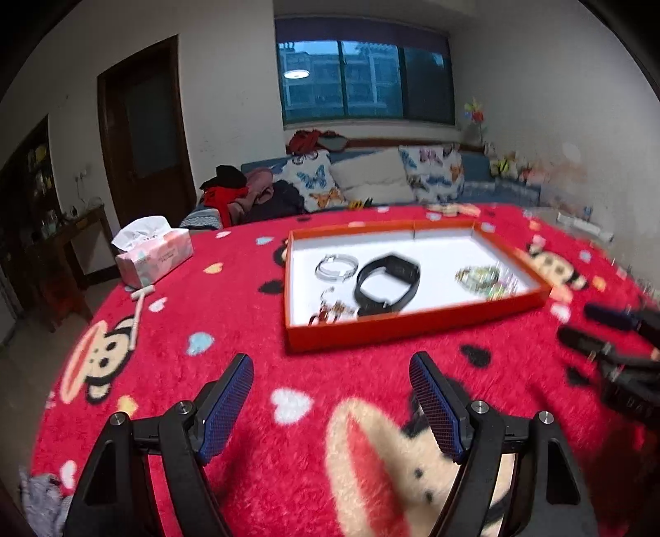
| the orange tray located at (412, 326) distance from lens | 0.204 metres |
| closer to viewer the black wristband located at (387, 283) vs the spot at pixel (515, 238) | the black wristband located at (387, 283) |
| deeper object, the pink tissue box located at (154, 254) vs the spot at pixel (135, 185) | the spot at pixel (135, 185) |
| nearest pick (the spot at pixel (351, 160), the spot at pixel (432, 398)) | the spot at pixel (432, 398) |
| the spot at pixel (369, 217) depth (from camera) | 0.472 metres |
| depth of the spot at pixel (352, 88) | 2.103 metres |
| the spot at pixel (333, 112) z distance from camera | 2.226 metres |
